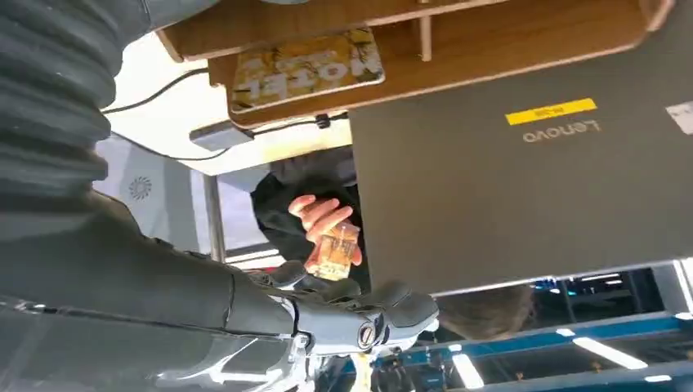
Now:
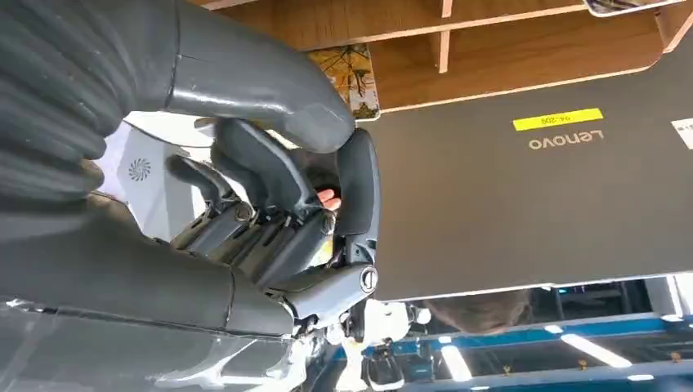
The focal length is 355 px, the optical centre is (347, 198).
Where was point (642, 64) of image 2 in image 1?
[628, 42]
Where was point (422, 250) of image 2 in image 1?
[421, 249]
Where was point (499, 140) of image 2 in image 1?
[492, 134]
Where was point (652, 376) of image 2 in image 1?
[669, 376]
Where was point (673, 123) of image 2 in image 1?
[668, 109]
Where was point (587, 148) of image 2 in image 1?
[584, 139]
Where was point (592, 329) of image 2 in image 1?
[605, 331]
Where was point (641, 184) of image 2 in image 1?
[640, 171]
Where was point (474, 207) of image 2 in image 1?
[471, 202]
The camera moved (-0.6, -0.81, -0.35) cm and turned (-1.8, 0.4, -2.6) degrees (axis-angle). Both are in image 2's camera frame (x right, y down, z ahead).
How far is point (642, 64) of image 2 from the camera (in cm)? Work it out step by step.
In image 1: (628, 42)
Lens distortion: small
Without the rotation = (628, 42) rotated by (1.8, -0.4, 2.6) degrees = (635, 42)
Shift in y = 42 - 64 = -22 px
Pixels from centre = 42 - 198 = -156 px
Depth = (focal length * move down - pixels from centre * move ahead) / shift = (355 * (-0.81) - (-156) * (-0.35)) / (-22) = (-287.55 - 54.6) / (-22) = -342.15 / (-22) = 15.6 cm
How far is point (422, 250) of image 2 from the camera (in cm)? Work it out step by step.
In image 1: (421, 249)
Lens distortion: small
Without the rotation = (421, 249) rotated by (1.8, -0.4, 2.6) degrees = (416, 241)
Shift in y = 241 - 250 = -9 px, too small to triangulate
Depth: about 28.4 cm
